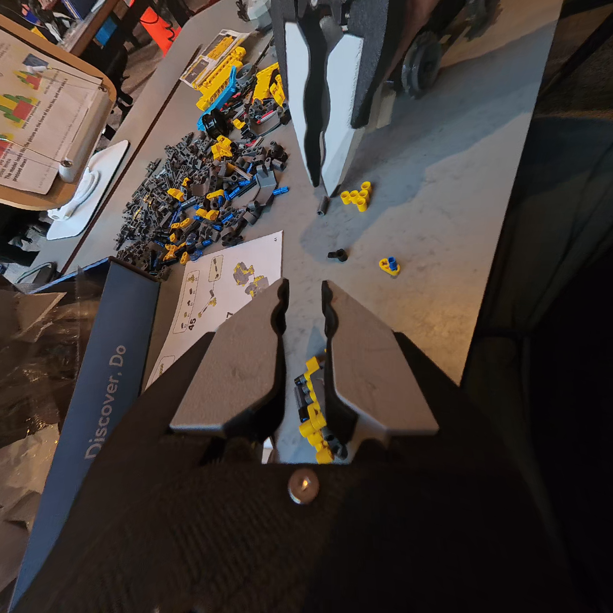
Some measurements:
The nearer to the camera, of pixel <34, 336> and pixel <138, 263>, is pixel <34, 336>.
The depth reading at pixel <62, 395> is 21.6 cm.
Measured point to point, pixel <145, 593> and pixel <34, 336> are 26.0 cm apart.
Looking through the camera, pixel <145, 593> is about 3.8 cm away.
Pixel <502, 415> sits 19.3 cm from the camera.
